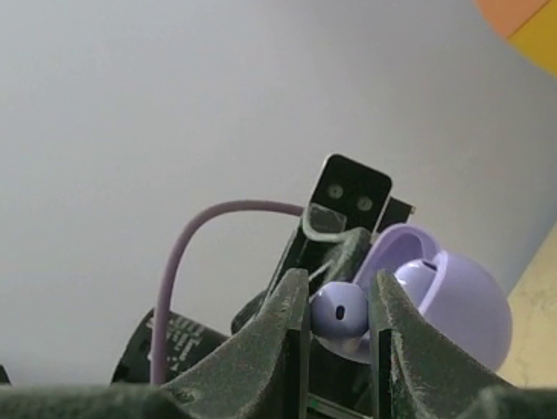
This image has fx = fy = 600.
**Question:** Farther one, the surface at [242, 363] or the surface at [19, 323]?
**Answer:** surface at [19, 323]

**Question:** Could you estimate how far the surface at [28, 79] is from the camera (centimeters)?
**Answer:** 73.9

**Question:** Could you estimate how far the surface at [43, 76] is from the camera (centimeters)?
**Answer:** 73.7

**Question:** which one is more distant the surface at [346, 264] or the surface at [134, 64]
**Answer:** surface at [134, 64]

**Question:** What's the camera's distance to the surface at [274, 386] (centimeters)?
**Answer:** 8.1

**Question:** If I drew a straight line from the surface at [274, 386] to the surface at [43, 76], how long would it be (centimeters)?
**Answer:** 73.3

